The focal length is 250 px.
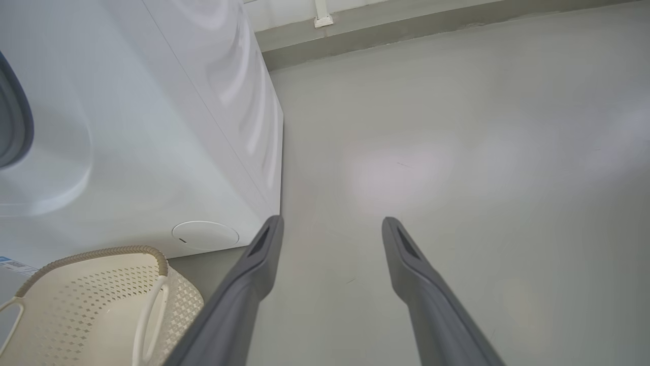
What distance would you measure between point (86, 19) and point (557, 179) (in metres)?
0.616

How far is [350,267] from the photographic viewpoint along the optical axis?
39.6 centimetres

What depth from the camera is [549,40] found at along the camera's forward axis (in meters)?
0.656

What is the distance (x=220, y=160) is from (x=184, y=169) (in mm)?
39

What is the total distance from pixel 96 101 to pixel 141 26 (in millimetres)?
77

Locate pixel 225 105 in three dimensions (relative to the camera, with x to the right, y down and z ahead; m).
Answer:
(-0.131, -0.103, 0.327)

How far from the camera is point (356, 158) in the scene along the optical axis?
538 millimetres

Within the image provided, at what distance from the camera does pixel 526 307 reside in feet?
1.014

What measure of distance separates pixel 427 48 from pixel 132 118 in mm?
820

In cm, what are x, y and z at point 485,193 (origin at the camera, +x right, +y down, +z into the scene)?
(27.3, 1.7, 41.9)

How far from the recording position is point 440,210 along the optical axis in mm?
419

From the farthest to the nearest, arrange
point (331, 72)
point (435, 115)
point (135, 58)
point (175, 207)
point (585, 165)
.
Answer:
point (331, 72) → point (435, 115) → point (585, 165) → point (175, 207) → point (135, 58)

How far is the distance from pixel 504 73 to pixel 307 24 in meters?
0.682

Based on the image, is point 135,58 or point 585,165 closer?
point 135,58

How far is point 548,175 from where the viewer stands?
0.413m

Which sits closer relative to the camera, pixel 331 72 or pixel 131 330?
pixel 131 330

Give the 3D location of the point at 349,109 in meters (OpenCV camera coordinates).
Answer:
(0.065, -0.194, 0.652)

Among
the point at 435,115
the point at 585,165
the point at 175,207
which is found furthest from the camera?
the point at 435,115

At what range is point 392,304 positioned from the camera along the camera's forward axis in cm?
34.9

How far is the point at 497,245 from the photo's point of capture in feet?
1.191

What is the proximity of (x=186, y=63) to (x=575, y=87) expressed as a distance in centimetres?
75.3

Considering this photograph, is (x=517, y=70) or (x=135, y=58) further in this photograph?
(x=517, y=70)

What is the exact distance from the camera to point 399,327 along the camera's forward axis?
33.0 centimetres
